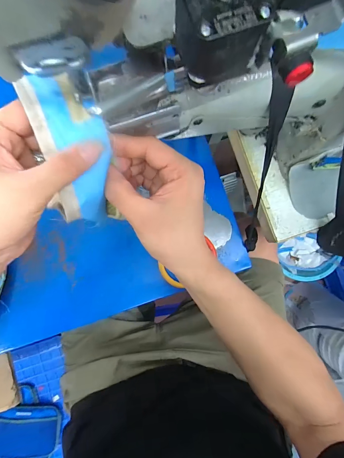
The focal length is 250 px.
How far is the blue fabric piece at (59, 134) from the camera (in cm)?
20.8
